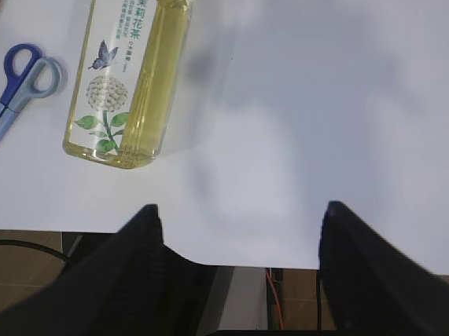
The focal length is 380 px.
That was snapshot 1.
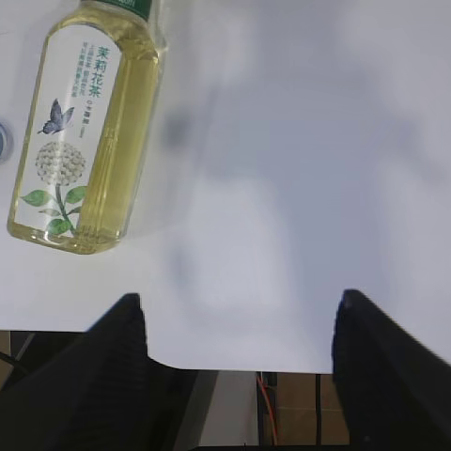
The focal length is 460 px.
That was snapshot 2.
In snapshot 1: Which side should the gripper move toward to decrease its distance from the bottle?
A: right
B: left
B
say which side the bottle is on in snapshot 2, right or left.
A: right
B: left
B
